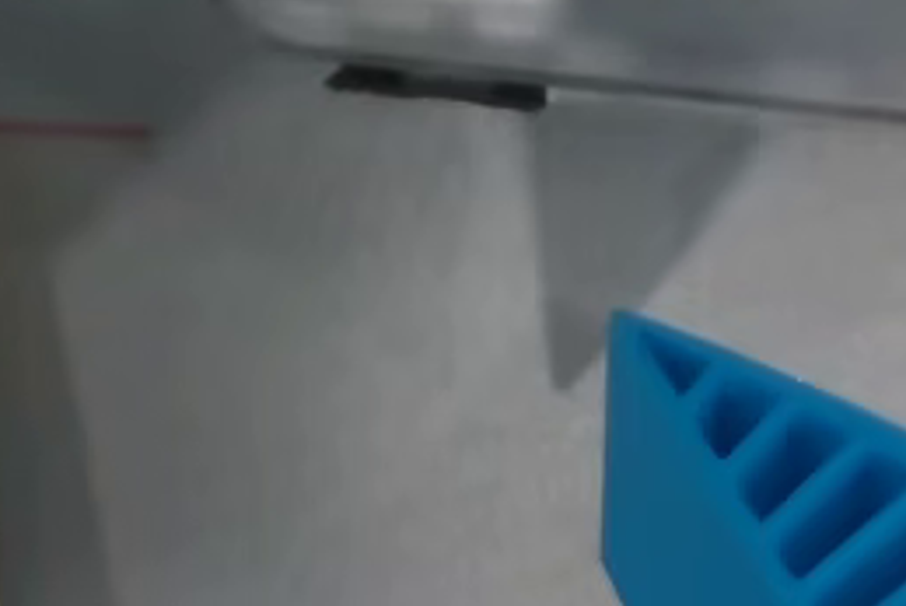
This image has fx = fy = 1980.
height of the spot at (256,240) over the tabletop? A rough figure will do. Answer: 0 inches
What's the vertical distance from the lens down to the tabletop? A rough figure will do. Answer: 7 inches
